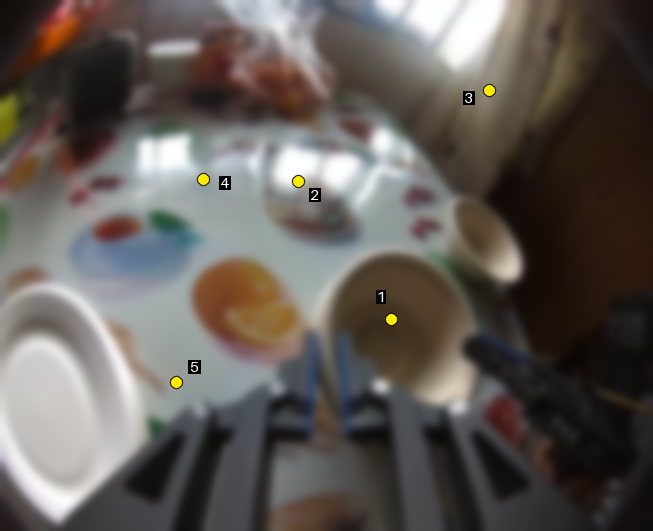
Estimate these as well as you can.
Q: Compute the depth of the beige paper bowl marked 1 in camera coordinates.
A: Approximately 19.3 cm.
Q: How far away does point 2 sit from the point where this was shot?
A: Approximately 26.2 cm.
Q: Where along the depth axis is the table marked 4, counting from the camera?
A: Approximately 21.5 cm.
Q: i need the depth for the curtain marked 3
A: Approximately 35.5 cm.
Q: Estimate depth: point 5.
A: Approximately 12.8 cm.
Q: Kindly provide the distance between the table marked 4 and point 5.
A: Approximately 18.5 cm.
